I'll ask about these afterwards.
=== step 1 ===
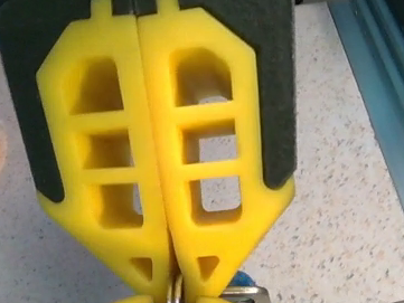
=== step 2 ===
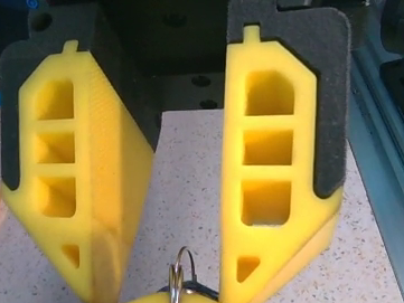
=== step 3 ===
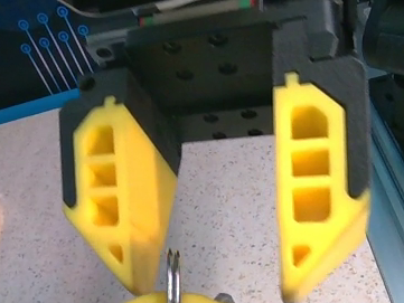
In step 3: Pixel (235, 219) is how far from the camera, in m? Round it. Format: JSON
{"value_m": 0.43}
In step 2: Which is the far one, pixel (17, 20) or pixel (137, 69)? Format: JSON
{"value": "pixel (17, 20)"}
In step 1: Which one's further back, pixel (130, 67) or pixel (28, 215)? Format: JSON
{"value": "pixel (28, 215)"}
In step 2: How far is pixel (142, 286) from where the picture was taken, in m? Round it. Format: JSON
{"value_m": 0.39}
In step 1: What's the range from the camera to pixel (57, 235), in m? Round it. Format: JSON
{"value_m": 0.41}
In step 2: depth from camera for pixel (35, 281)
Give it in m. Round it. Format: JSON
{"value_m": 0.42}
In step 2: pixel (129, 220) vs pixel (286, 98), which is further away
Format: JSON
{"value": "pixel (129, 220)"}
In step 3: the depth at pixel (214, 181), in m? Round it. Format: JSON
{"value_m": 0.48}
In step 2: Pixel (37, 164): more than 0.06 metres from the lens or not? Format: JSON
{"value": true}
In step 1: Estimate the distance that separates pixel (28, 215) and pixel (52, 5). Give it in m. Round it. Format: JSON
{"value_m": 0.41}
